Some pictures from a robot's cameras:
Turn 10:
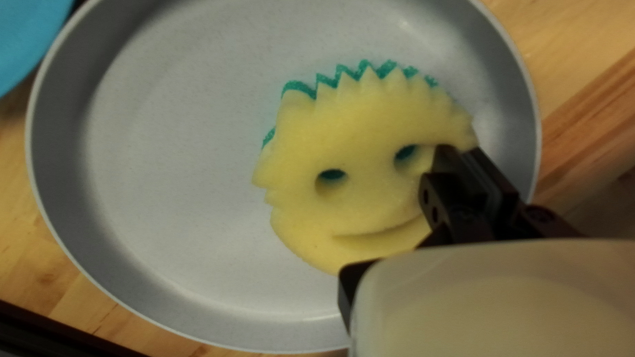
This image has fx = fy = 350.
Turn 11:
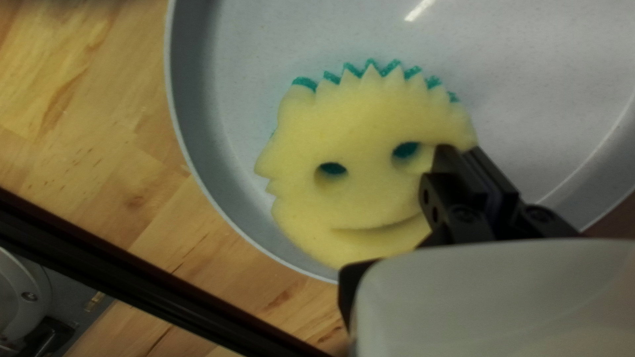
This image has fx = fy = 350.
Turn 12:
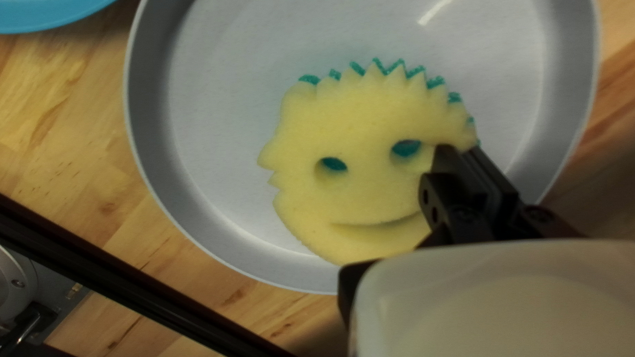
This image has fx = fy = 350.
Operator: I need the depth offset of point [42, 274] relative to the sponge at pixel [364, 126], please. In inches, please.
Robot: 5.3 in
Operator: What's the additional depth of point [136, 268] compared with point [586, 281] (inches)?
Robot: 8.5 in
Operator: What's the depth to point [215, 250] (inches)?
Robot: 9.6 in
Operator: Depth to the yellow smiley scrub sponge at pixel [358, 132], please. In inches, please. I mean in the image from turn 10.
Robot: 5.6 in
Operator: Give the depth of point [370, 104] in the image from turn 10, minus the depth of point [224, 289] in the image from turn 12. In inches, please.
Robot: -6.4 in
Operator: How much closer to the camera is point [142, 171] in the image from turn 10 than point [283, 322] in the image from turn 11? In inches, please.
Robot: 3.5 in
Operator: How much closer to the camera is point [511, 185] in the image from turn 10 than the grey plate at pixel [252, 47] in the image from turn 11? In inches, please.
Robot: 1.9 in
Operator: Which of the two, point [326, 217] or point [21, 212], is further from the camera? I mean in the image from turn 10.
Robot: Point [21, 212]
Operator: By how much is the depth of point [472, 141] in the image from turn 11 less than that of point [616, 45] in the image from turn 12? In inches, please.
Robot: 1.7 in
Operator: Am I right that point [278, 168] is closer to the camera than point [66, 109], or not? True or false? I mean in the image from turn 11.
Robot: True
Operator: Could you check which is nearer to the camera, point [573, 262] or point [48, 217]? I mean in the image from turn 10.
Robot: Point [573, 262]
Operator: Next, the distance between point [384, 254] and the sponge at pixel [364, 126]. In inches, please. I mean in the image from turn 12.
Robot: 2.8 in
